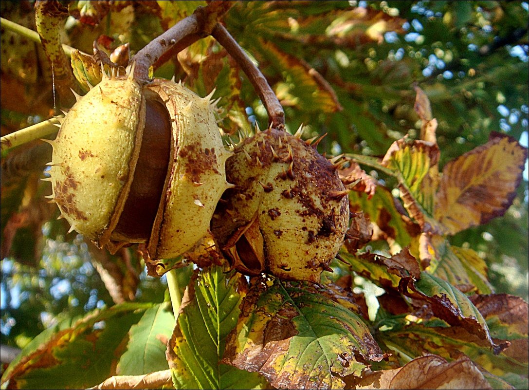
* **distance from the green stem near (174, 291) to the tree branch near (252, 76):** 7.3 cm
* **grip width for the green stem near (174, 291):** 0.3 cm
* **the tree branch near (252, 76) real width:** 0.4 cm
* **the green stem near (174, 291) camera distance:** 24.1 cm
